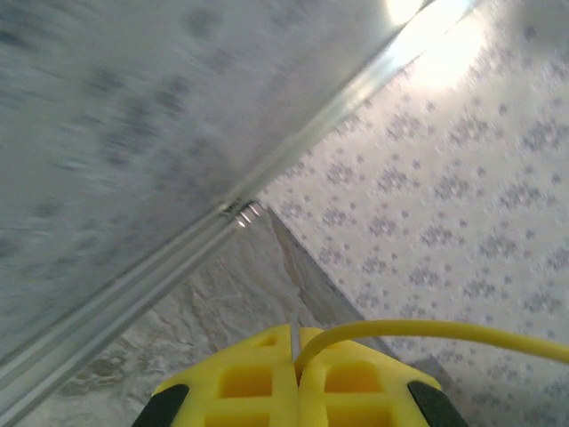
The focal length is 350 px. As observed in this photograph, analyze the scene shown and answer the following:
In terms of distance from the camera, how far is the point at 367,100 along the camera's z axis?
20.16 inches

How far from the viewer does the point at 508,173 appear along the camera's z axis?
1.545ft

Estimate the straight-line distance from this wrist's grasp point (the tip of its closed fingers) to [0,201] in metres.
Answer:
0.10

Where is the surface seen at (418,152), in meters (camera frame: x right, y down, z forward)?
(0.191, -0.091, 0.513)

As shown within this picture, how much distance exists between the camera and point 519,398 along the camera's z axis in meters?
0.63

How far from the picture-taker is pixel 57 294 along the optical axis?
27.3 centimetres

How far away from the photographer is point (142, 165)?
0.16 metres

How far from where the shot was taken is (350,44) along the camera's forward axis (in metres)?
0.28

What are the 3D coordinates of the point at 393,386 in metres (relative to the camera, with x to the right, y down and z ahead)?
(0.019, 0.031, 0.062)

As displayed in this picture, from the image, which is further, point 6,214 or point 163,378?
point 163,378

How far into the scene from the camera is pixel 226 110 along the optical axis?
7.39 inches

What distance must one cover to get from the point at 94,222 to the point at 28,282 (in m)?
0.05

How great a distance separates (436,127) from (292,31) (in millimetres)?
387

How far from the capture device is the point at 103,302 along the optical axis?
0.43 meters

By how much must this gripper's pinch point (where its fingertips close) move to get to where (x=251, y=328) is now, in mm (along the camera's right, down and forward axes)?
(-59, 140, 438)

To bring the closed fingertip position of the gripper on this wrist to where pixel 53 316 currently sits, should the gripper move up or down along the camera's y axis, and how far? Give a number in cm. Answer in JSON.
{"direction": "down", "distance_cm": 6.9}

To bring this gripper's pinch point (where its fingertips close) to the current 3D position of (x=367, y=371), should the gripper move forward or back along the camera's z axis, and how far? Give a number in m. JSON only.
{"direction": "back", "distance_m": 0.023}

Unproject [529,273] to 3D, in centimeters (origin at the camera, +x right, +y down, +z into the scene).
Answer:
(36.3, 9.0, 52.1)

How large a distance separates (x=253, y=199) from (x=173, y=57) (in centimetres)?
58.5

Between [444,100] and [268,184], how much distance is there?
0.33 m

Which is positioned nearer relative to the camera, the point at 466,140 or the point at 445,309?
the point at 466,140

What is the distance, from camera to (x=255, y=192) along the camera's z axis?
669 millimetres

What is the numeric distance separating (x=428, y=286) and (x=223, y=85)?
564 millimetres

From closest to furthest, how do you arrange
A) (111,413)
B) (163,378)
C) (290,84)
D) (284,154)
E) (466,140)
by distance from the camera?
(290,84) < (111,413) < (163,378) < (466,140) < (284,154)

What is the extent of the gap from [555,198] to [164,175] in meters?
0.50

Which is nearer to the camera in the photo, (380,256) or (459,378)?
(380,256)

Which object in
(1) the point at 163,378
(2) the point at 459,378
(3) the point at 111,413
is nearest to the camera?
(3) the point at 111,413
